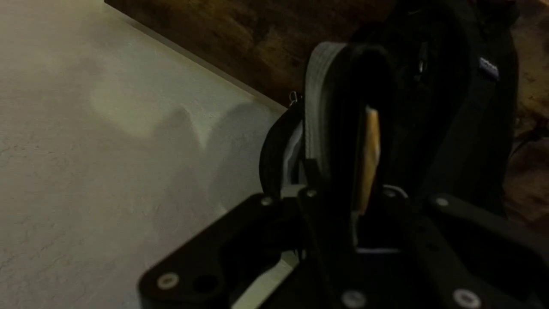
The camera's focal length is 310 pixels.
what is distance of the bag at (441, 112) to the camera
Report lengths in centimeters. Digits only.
32.8
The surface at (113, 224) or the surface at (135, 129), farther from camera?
surface at (135, 129)
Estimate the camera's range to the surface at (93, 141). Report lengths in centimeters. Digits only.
39.1
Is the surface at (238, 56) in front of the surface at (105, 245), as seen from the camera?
No.
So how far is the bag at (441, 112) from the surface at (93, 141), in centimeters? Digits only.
40.5
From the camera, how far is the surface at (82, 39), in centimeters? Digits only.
53.7
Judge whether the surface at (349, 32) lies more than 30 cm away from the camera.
Yes.
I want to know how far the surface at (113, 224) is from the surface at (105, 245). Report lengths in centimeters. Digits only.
2.4
